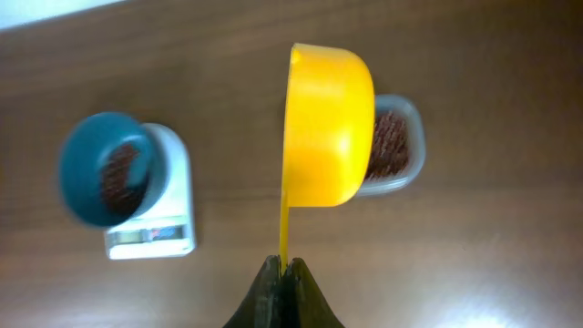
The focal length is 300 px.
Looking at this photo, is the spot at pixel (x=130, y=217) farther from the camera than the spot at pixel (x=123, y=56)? no
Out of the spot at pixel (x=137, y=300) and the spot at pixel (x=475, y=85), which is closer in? Of the spot at pixel (x=475, y=85) and the spot at pixel (x=137, y=300), the one nearer the lens is the spot at pixel (x=475, y=85).
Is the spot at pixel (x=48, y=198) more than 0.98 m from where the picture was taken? no
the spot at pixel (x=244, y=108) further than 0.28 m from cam yes
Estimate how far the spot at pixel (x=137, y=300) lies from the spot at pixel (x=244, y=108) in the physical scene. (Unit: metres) The spot at pixel (x=244, y=108) and the spot at pixel (x=137, y=300) sit about 0.391 m from each other.
